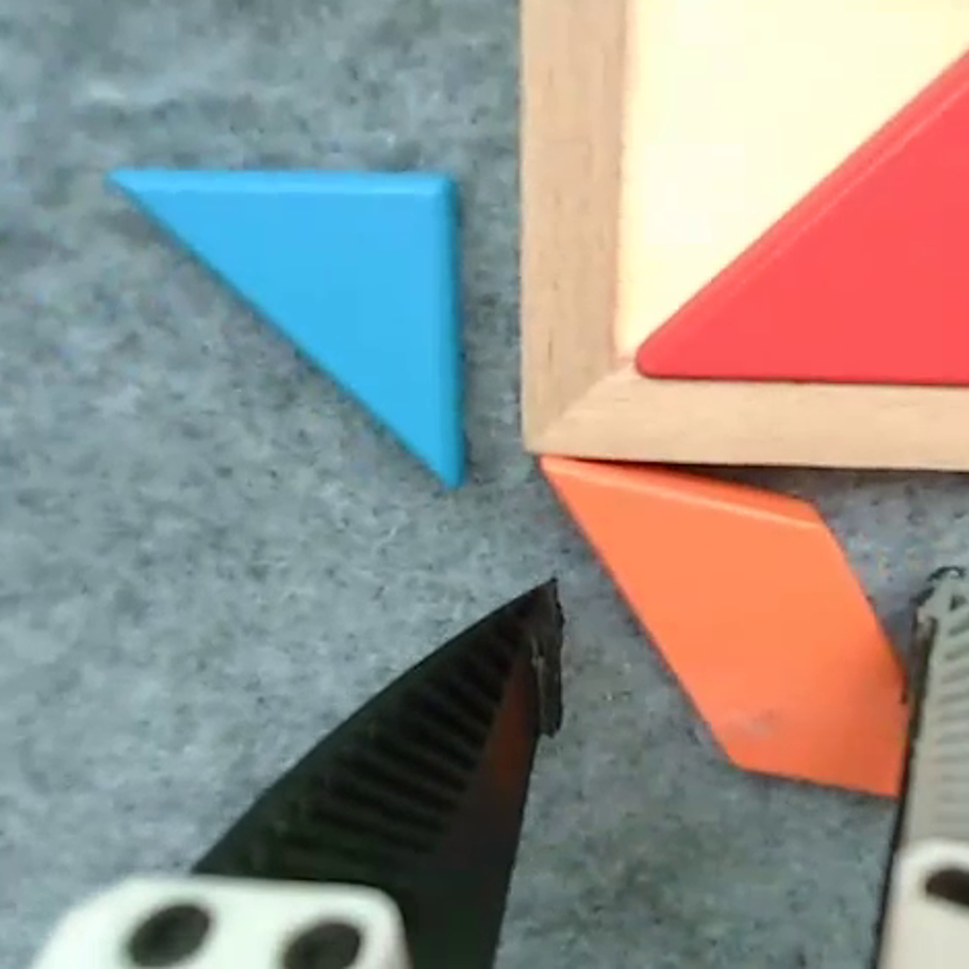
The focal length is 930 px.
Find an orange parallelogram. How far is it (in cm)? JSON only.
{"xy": [749, 611], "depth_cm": 11.3}
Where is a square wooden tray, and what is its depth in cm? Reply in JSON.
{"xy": [570, 225], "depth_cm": 9.6}
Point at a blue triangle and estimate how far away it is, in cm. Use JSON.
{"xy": [335, 287], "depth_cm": 9.8}
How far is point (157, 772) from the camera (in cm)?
13.3
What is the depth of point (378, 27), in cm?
9.7
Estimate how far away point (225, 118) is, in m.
0.10
